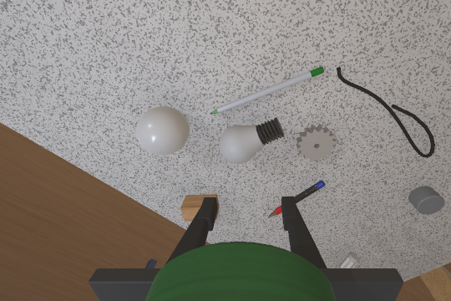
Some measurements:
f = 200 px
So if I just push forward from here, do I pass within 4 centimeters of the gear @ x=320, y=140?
no
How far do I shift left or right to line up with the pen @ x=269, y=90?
1.8 centimeters to the right
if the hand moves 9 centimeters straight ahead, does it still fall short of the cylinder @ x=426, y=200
yes
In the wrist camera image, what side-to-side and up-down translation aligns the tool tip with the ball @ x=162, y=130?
9.4 centimeters to the left, then 1.2 centimeters up
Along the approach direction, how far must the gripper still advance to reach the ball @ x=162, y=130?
8.2 centimeters
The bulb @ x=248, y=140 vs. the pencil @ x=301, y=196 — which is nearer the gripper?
the bulb
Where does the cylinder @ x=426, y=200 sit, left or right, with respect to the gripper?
right
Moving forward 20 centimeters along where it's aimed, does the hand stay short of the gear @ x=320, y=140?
no
